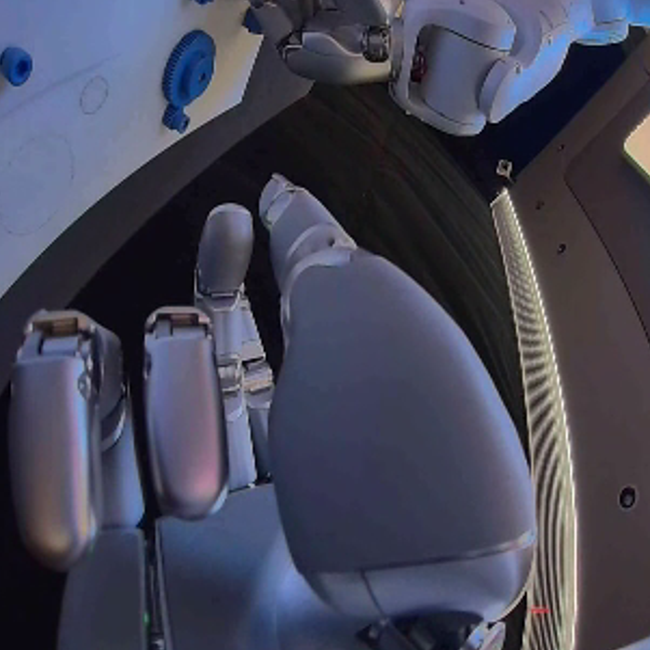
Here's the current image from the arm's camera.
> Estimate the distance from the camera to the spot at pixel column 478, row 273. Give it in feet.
5.4 feet.
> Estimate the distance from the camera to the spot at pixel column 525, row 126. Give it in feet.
7.4 feet.
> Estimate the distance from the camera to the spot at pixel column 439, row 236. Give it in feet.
5.0 feet.
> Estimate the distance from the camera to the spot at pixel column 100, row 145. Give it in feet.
0.5 feet.
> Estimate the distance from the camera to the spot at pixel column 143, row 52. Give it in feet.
0.5 feet.
